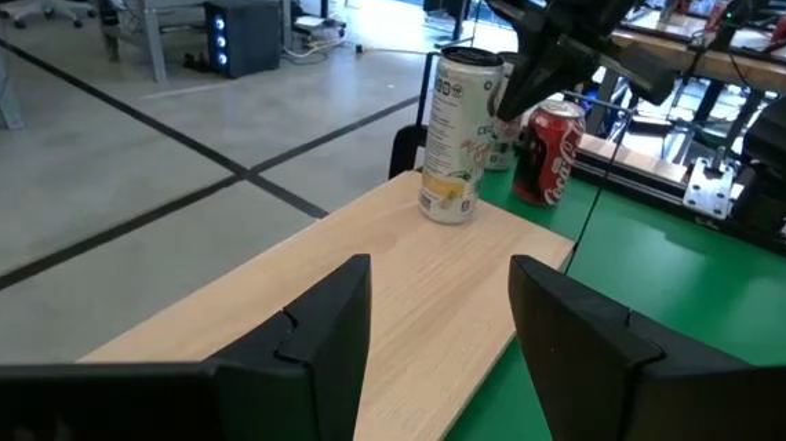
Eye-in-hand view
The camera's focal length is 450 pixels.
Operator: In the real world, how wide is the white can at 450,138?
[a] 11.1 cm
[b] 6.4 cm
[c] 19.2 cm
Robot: [b]
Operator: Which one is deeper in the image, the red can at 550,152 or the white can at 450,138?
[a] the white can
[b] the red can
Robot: [b]
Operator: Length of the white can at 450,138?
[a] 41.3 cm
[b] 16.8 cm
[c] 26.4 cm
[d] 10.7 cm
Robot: [b]
